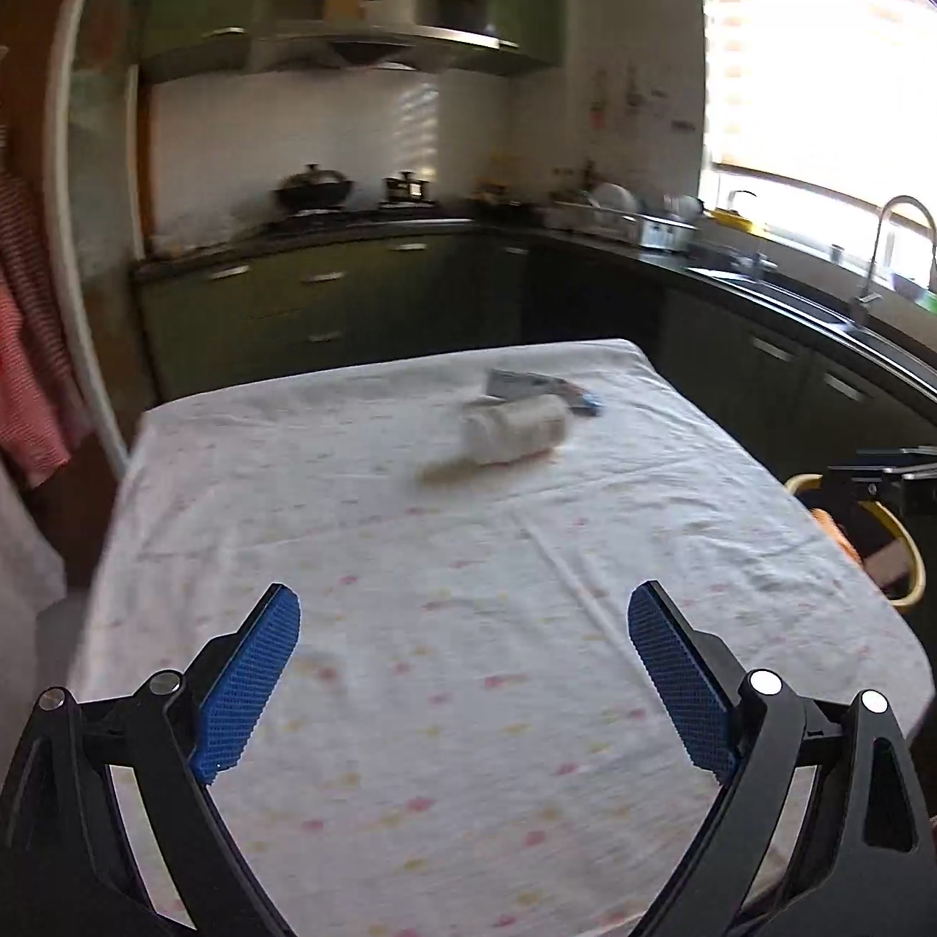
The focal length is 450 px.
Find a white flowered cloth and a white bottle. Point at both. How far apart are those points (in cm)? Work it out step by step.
White flowered cloth: pixel (464, 755), depth ≈ 18.1 cm
White bottle: pixel (512, 431), depth ≈ 34.6 cm
Difference across the image ≈ 17.1 cm
Depth difference = 34.6 − 18.1 = 16.5 cm
Distance = √(difference across the image² + depth difference²) = √(17.1² + 16.5²) = 23.8 cm
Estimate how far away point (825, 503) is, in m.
0.449
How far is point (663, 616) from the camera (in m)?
0.090
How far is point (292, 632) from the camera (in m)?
0.105
